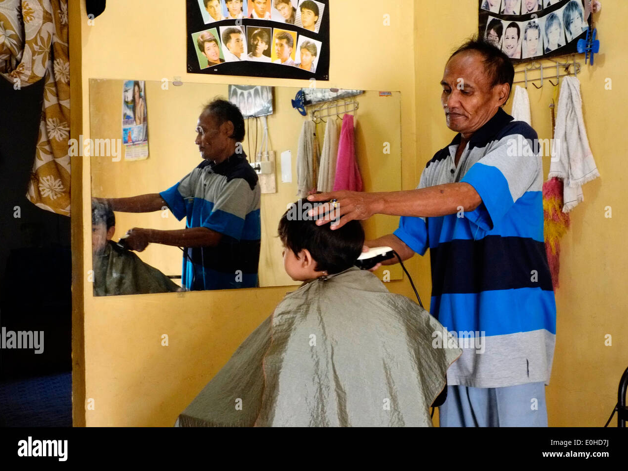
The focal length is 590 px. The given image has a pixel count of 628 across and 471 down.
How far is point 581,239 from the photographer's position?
2.03m

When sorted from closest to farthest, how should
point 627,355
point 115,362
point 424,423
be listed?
1. point 424,423
2. point 627,355
3. point 115,362

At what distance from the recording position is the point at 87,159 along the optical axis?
2.29m

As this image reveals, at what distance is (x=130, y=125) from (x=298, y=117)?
2.33 ft

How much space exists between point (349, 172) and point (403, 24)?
76cm

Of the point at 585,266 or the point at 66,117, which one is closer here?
the point at 585,266

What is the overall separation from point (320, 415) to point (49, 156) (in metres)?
1.67

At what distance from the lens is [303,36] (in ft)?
8.50

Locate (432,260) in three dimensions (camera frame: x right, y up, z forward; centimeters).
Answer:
(34, -7, 170)

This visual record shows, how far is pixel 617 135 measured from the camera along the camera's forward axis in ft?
6.24

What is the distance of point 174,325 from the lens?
2.40m

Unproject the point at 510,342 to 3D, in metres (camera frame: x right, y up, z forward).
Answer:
(0.49, -0.26, 1.45)

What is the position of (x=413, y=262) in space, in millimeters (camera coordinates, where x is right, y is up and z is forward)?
(478, -132, 2837)

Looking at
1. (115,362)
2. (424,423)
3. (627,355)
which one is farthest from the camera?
(115,362)

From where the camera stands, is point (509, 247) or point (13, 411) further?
point (13, 411)

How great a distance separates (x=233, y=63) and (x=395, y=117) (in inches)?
31.3

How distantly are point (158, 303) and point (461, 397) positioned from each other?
1331 millimetres

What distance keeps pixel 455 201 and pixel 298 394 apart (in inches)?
22.7

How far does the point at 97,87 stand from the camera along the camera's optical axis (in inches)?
90.1

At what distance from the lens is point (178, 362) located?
94.6 inches

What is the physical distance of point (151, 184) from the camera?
93.4 inches

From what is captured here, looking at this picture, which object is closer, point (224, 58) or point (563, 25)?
point (563, 25)

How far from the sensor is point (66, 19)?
2387mm
